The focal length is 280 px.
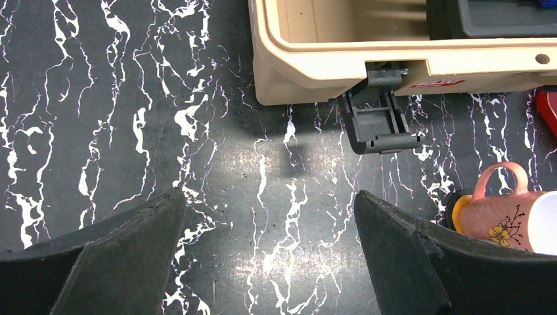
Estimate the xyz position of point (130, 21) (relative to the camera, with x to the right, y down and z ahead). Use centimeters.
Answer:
(-17.0, -16.5, 33.4)

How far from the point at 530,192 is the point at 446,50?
0.22 meters

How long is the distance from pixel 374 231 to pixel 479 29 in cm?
19.4

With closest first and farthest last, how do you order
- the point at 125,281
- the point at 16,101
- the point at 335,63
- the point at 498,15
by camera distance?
the point at 125,281 < the point at 335,63 < the point at 498,15 < the point at 16,101

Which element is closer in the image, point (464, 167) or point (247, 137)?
point (247, 137)

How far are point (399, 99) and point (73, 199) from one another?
1.377 feet

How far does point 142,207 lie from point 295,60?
0.13m

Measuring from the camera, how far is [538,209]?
11.38 inches

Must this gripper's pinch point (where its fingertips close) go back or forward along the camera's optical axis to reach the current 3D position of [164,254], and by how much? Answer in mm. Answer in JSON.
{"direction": "back", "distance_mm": 27}

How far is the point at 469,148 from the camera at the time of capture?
0.41 meters

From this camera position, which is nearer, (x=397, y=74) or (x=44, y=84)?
(x=397, y=74)

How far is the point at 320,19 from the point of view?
37.3cm

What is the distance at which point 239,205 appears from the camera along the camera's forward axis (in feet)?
1.11

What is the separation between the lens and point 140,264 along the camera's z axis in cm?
10.0

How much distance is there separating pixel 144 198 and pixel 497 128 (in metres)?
0.50

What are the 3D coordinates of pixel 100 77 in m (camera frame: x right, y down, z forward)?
(-0.198, -0.095, 0.322)

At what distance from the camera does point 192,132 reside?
1.100ft

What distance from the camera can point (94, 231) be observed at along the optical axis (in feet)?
0.29

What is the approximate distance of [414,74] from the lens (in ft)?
0.71

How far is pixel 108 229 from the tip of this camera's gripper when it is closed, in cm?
7.8

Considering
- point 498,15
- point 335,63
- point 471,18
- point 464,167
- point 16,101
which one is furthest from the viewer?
point 464,167

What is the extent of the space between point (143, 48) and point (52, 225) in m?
0.22

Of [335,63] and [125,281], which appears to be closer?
[125,281]

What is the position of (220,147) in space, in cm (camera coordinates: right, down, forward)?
(-6.3, -1.5, 34.0)

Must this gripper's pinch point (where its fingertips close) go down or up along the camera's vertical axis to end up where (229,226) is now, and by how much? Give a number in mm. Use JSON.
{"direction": "down", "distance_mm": 60}

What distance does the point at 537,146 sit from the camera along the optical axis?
0.43 metres

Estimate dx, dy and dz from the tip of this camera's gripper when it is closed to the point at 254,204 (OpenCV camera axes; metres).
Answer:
(-0.020, 0.035, 0.192)
